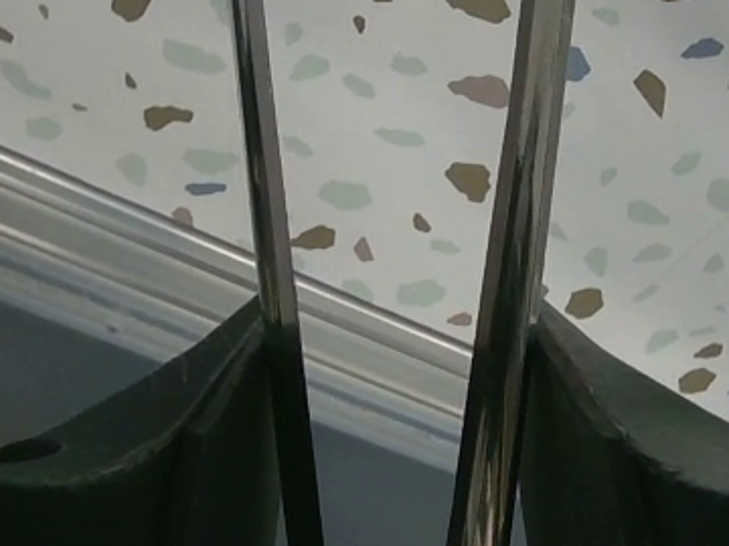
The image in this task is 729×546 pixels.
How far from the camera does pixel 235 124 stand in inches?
10.99

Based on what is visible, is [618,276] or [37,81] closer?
[37,81]

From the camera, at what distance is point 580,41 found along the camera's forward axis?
0.235 metres

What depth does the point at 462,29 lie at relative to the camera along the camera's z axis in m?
0.238

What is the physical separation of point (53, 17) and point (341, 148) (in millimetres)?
104

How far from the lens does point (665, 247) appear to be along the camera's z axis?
29.1 centimetres

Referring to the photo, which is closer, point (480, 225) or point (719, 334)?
point (480, 225)

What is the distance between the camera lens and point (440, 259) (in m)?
0.314

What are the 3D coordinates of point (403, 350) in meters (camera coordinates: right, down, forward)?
(0.018, 0.034, 0.357)

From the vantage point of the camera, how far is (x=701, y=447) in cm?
7.6

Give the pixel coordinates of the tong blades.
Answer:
(256, 116)

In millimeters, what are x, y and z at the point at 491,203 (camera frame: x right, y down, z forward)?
(46, -26, 288)

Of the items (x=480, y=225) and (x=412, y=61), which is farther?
(x=480, y=225)

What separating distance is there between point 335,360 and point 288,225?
0.083 meters

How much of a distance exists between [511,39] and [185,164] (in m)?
0.130

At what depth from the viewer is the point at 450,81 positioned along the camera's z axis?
0.829 ft

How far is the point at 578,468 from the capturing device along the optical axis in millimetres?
90

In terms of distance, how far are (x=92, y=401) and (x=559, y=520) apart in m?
0.362
